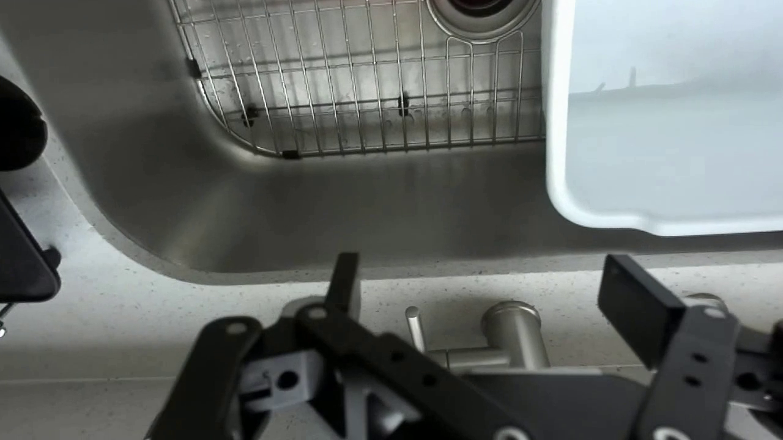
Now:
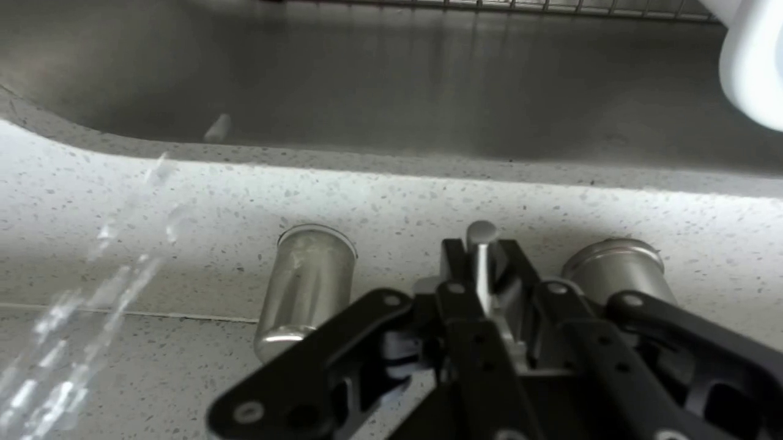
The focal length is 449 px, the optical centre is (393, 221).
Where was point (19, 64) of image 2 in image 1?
[162, 240]
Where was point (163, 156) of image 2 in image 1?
[241, 283]
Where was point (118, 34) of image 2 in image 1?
[206, 207]
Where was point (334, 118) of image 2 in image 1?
[335, 244]
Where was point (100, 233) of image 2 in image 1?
hidden
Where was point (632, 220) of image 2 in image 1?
[510, 290]
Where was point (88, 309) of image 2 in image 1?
hidden
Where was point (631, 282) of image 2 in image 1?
[516, 328]
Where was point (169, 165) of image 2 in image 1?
[245, 287]
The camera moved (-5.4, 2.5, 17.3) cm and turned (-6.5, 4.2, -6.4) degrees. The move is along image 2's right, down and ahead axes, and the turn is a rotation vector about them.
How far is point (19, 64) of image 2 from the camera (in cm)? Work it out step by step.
In image 1: (162, 240)
Lens distortion: small
With the camera's turn undone = (162, 240) rotated by (6.5, -4.2, 6.4) degrees = (120, 160)
Shift in x = 120 - 19 = 101 px
Pixels from centre = 120 - 393 = -273 px
Depth = (focal length × move right - pixels from centre × move ahead) / shift = (449 × (-5.4) - (-273) × 17.3) / 101 = (-2424.6 - (-4722.9)) / 101 = 2298.3 / 101 = 22.8 cm
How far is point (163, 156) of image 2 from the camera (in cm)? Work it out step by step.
In image 1: (241, 283)
Lens distortion: small
With the camera's turn undone = (241, 283) rotated by (6.5, -4.2, 6.4) degrees = (201, 213)
Shift in y = 213 - 156 = 57 px
Pixels from centre = 213 - 221 = -8 px
Depth = (focal length × move down - pixels from centre × move ahead) / shift = (449 × 2.5 - (-8) × 17.3) / 57 = (1122.5 - (-138.4)) / 57 = 1260.9 / 57 = 22.1 cm
